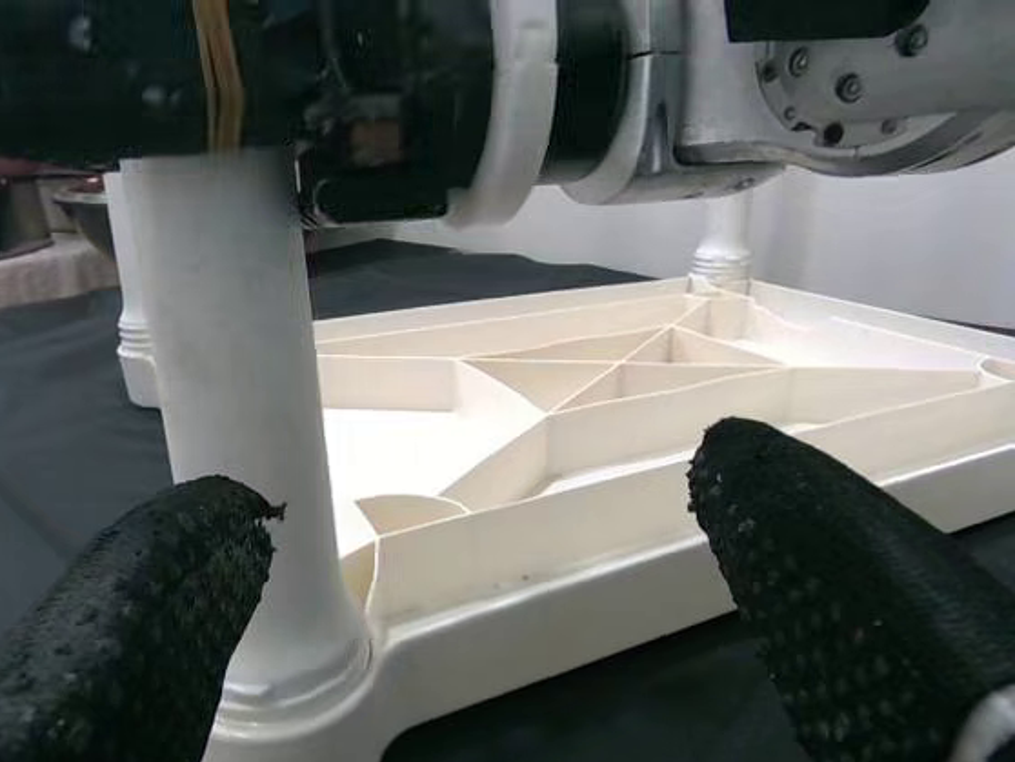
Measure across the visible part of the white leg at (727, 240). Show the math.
Real size ≈ 3.4 cm
Endpoints: (703, 240), (749, 241)
Size in pixels = sqrt((749 - 703)^2 + (241 - 240)^2) = 46 px
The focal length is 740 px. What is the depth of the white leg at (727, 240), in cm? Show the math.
Depth = focal length * real size / size in pixels = 740 * 3.4 / 46 = 54.7 cm
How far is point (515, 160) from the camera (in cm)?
13.3
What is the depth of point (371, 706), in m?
0.181
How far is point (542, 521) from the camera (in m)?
0.201
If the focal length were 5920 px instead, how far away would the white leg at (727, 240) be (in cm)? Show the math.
Depth = focal length * real size / size in pixels = 5920 * 3.4 / 46 = 437.6 cm
